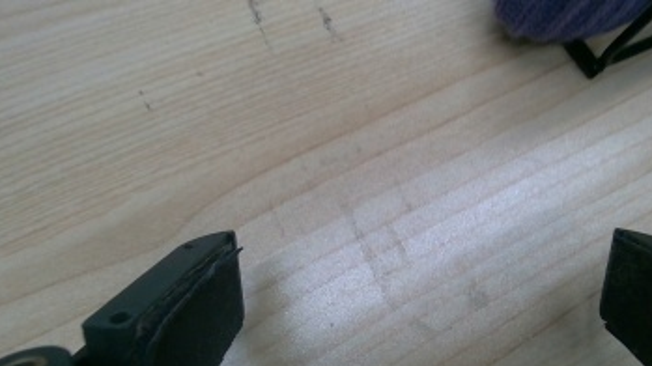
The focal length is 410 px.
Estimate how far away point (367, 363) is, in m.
0.104
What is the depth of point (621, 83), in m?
0.128
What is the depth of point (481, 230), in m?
0.114
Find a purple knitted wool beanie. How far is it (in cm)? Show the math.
Position in the image: (544, 21)
Endpoints: (501, 21), (630, 21)
Size in the image = 630 − 501 = 129 px
Physical size ≈ 3.6 cm
Distance = focal length × physical size ÷ size in the image = 410 × 3.6 ÷ 129 = 11.4 cm
